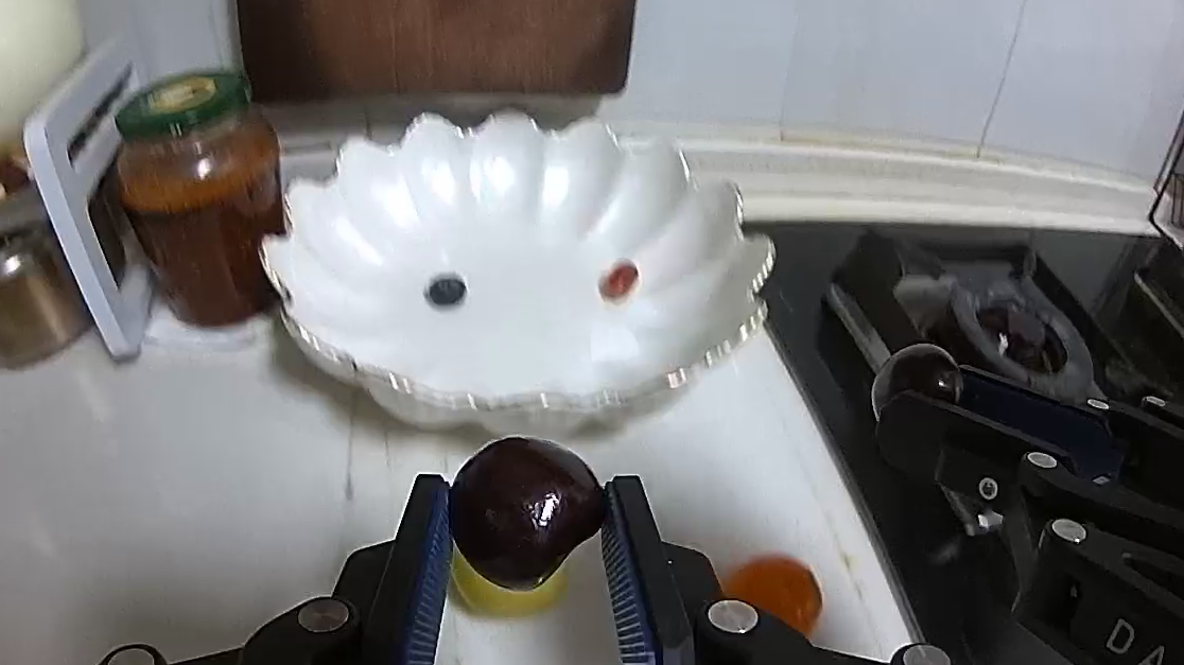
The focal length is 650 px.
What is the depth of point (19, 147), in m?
0.297
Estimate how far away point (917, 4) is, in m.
0.432
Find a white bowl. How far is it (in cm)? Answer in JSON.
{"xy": [536, 202], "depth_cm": 46.7}
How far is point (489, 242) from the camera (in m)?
0.447
